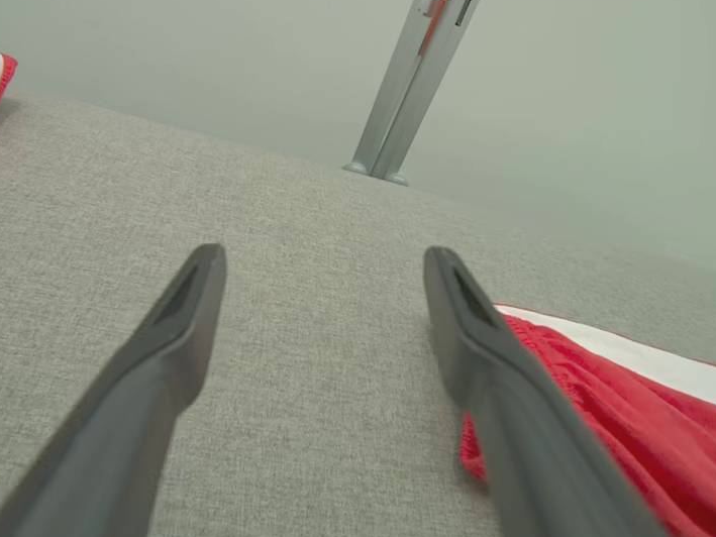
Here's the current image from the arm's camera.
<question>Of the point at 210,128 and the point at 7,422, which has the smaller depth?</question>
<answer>The point at 7,422.</answer>
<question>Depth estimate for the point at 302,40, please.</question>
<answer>620 mm.</answer>
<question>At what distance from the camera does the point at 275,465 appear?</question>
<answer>195 mm.</answer>
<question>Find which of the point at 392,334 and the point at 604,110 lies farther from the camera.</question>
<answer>The point at 604,110.</answer>
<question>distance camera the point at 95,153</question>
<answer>308 mm.</answer>
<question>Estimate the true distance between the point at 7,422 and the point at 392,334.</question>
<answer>179 mm.</answer>
